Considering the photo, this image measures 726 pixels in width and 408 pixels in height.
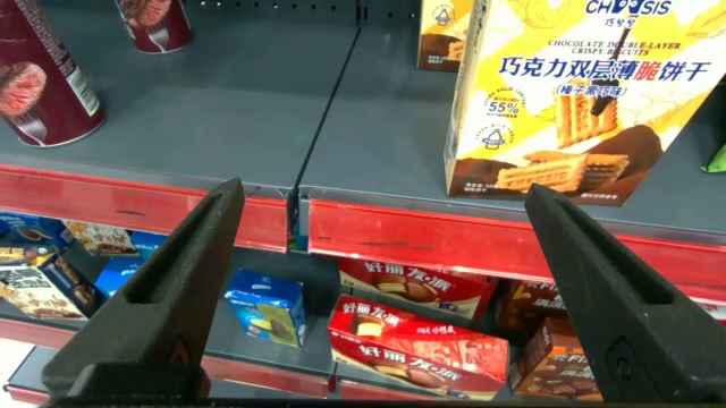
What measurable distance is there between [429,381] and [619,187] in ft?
1.326

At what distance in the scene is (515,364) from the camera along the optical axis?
556 mm

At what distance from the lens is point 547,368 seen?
0.481 m

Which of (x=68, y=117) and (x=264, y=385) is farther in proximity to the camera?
(x=264, y=385)

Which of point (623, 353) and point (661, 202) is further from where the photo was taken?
point (661, 202)

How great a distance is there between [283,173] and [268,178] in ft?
0.037

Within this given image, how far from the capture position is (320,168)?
0.282 meters

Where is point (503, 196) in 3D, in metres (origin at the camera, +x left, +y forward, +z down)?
(-0.097, 0.254, -0.005)

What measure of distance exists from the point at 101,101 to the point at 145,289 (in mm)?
349

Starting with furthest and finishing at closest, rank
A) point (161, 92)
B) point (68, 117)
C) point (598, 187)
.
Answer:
1. point (161, 92)
2. point (68, 117)
3. point (598, 187)

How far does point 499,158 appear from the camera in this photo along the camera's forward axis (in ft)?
0.755

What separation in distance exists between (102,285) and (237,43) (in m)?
0.403

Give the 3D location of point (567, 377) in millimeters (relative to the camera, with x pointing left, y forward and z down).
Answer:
(-277, 494, 235)

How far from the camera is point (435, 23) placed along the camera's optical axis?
0.343 metres

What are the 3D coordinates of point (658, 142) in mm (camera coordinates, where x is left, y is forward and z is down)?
(-171, 211, -35)

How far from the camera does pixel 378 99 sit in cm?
34.3

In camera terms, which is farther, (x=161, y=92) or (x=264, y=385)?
(x=264, y=385)

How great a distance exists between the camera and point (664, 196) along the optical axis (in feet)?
0.854

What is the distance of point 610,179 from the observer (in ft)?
0.773

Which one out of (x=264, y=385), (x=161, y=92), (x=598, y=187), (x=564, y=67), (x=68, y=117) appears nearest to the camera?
(x=564, y=67)

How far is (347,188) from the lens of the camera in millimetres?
267

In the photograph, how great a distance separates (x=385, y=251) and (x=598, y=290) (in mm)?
183

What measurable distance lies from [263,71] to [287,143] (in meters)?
0.119
